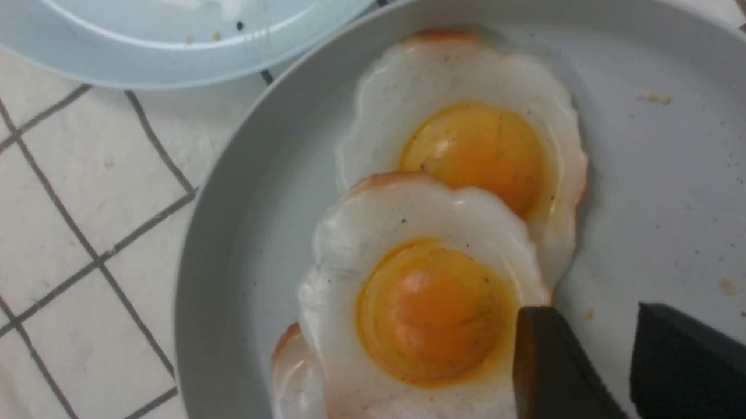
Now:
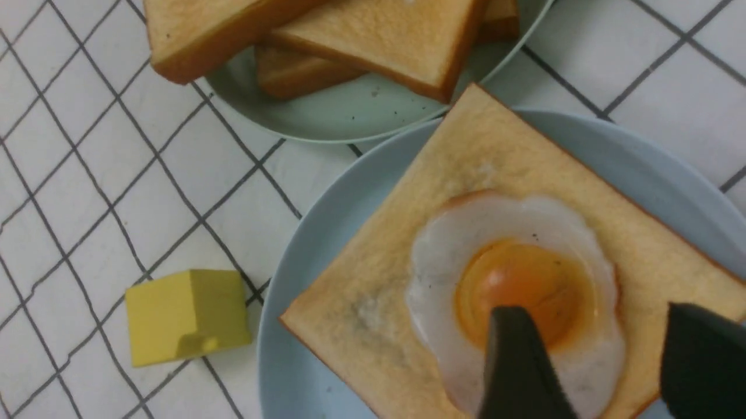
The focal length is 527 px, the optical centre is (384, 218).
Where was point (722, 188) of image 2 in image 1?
out of view
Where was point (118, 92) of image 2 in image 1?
out of view
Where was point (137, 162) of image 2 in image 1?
out of view
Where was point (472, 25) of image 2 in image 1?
out of view
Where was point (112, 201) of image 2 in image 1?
out of view
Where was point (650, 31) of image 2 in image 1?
out of view
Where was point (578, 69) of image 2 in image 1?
out of view
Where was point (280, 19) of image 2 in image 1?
out of view
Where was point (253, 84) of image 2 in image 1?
out of view
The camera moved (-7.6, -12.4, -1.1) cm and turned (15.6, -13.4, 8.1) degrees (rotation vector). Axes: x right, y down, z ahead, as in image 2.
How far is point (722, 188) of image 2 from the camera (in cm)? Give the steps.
In image 1: out of view, so can't triangulate
Depth ≈ 18.6 cm
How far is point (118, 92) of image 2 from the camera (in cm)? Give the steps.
In image 1: out of view, so can't triangulate
Depth ≈ 29.8 cm
